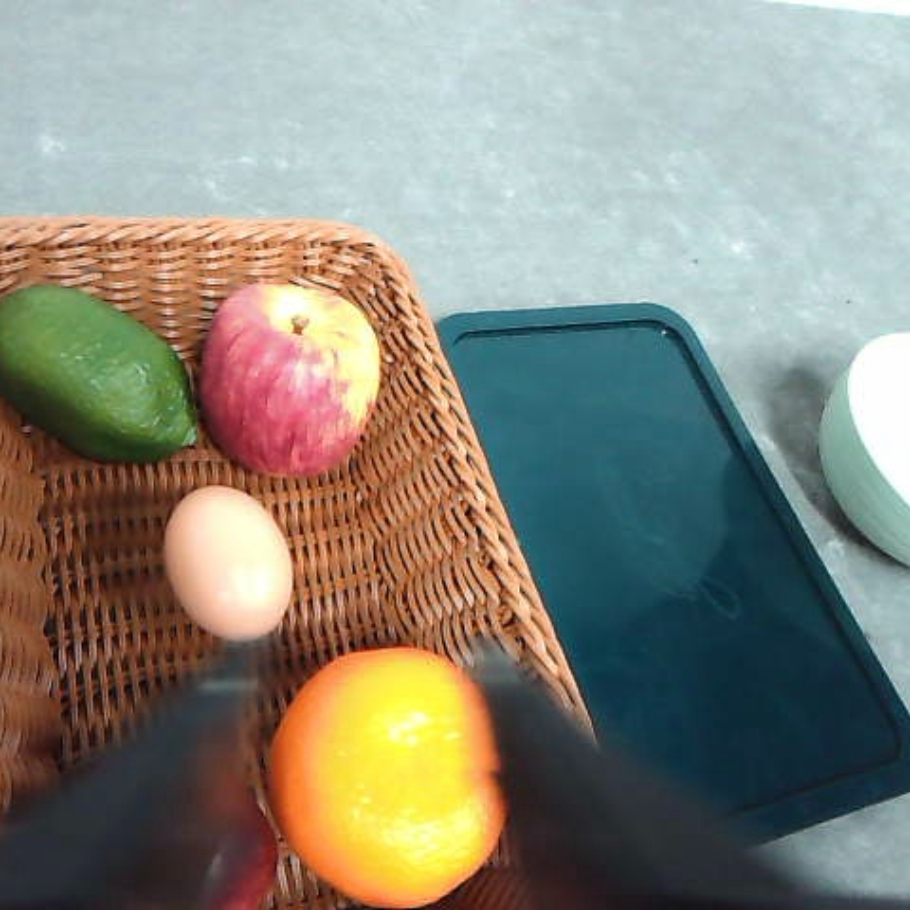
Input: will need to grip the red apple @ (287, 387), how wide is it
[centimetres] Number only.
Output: 7
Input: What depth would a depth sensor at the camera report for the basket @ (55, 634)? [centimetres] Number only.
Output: 31
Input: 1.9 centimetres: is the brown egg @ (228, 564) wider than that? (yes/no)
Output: yes
